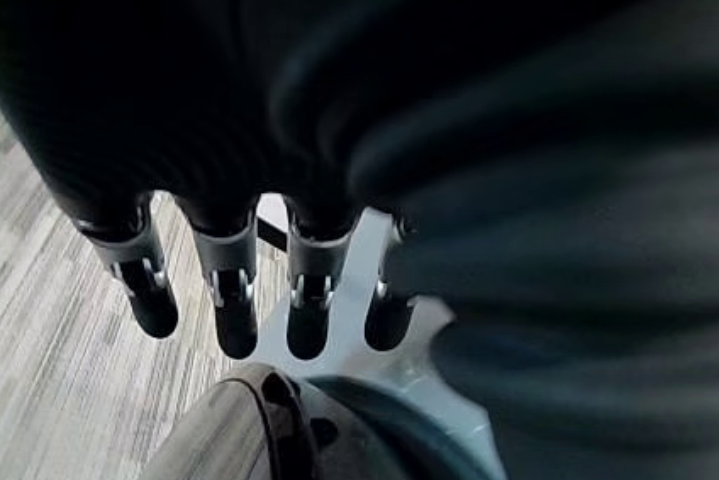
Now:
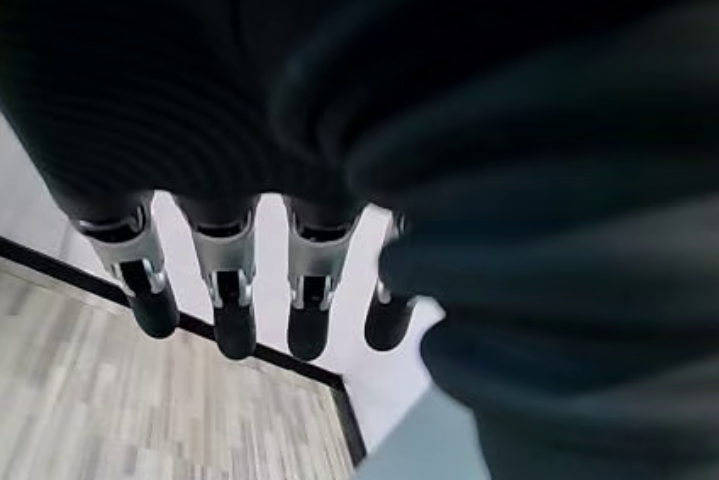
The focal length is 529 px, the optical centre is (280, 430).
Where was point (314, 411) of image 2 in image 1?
hidden
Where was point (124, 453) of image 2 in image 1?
[105, 321]
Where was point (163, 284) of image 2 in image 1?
on the gripper
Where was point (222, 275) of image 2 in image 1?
on the gripper
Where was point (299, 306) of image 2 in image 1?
on the gripper
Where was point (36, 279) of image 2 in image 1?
hidden
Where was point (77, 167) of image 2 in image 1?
on the gripper
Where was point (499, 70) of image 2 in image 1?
on the gripper
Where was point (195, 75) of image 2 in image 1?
on the gripper
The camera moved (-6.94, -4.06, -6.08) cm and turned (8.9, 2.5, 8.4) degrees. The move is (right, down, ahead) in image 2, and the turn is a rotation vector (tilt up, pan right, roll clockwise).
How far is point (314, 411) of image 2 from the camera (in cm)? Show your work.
In image 1: hidden, so can't triangulate
Depth ≈ 141.7 cm
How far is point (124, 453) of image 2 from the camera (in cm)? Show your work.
In image 1: (105, 321)
Lens distortion: small
With the camera's turn undone = (105, 321) rotated by (-8.9, -2.5, -8.4) degrees = (74, 432)
Disparity in x = 74 - 124 = -50 px
Pixels from centre = 74 - 280 = -206 px
Depth = (focal length * move right - pixels from centre * move ahead) / disparity = (529 * (-6.94) - (-206) * (-6.08)) / (-50) = (-3671.26 - 1252.48) / (-50) = -4923.74 / (-50) = 98.5 cm
